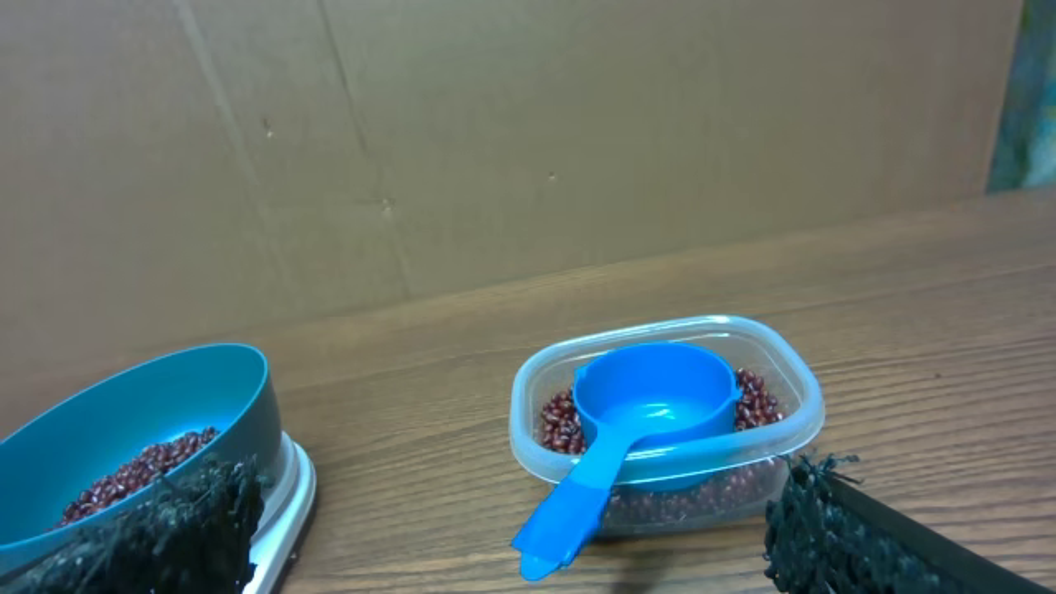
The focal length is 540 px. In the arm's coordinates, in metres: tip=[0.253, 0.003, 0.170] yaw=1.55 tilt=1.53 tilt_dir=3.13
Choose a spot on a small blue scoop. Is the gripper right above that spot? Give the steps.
Small blue scoop: pixel (654, 393)
Where the gripper would land: below the image
Gap right in the image ≈ 0.053 m
Gap up in the image ≈ 0.202 m
Image right, in the arm's axes = (cos(yaw), sin(yaw)) = (cos(1.55), sin(1.55)) = (0.021, 1.000)
Image up, in the arm's axes = (-sin(yaw), cos(yaw)) = (-1.000, 0.021)
Move = gap right × image right + gap up × image up = 0.053 × (0.021, 1.000) + 0.202 × (-1.000, 0.021) = (-0.201, 0.057) m
Goal = tip + move = (0.253, 0.003) + (-0.201, 0.057) = (0.052, 0.060) m
Length of the move = √((-0.201)² + 0.057²) = 0.209 m
Lined up (within 0.02 m)? 0.209 ≥ 0.02, so no
